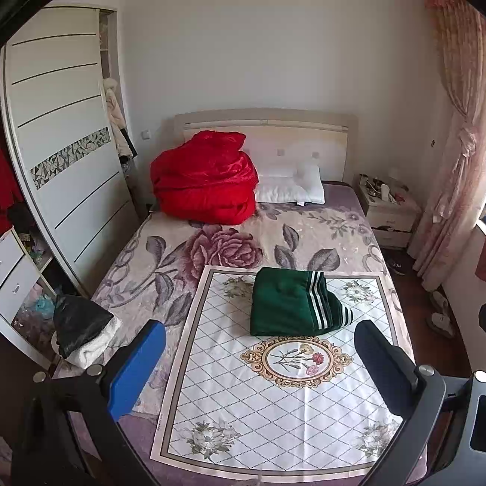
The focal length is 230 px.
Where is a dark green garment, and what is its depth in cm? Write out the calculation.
Pixel: (296, 303)
Endpoints: (252, 301), (341, 302)
Apparent span = √((341 − 252)² + (302 − 301)²) = 89 px
Real span ≈ 34.5 cm
Distance from the camera = focal length × real span ÷ apparent span = 230 × 34.5 ÷ 89 = 89.2 cm
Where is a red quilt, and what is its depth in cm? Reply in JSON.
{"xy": [205, 180], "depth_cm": 117.3}
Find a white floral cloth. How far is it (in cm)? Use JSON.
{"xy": [257, 404], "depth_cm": 58.8}
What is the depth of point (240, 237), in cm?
120.5
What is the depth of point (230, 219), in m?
1.257
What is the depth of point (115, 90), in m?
1.278
